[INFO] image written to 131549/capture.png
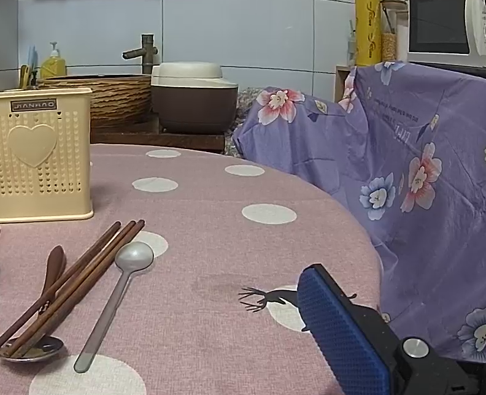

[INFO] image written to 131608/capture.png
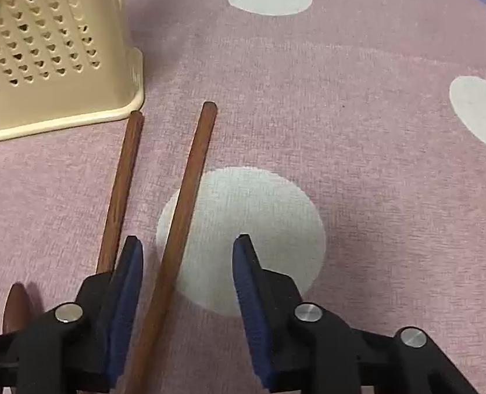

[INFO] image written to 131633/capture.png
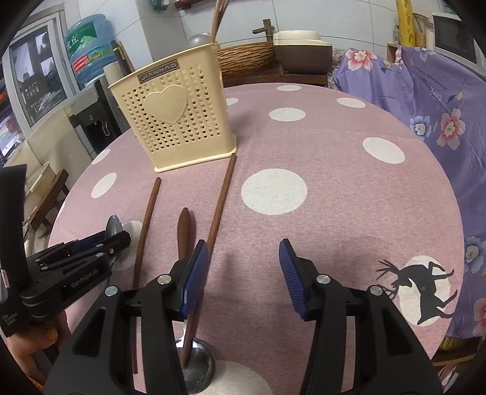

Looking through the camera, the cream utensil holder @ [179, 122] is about twenty-two centimetres away.
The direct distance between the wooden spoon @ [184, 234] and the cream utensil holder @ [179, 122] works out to fourteen centimetres.
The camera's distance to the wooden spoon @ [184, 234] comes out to seventeen centimetres.
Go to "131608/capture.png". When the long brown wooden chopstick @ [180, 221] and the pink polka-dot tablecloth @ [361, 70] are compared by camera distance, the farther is the pink polka-dot tablecloth.
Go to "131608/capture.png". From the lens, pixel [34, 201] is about sixteen centimetres away.
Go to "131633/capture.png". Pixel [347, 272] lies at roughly thirteen centimetres from the camera.
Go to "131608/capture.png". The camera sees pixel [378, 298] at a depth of fourteen centimetres.
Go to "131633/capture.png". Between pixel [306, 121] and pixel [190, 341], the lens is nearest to pixel [190, 341].
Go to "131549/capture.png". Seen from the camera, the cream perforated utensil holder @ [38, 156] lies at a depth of thirty-nine centimetres.
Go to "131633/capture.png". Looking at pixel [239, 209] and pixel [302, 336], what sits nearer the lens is pixel [302, 336].
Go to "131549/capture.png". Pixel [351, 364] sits eight centimetres from the camera.
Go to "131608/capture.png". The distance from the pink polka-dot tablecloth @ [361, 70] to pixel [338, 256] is twelve centimetres.
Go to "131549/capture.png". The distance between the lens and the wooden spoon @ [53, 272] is thirty centimetres.
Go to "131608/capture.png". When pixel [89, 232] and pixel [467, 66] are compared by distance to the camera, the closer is pixel [89, 232].
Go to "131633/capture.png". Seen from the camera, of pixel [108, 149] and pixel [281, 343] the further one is pixel [108, 149].
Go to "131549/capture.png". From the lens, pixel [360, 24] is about one hundred twenty-three centimetres away.
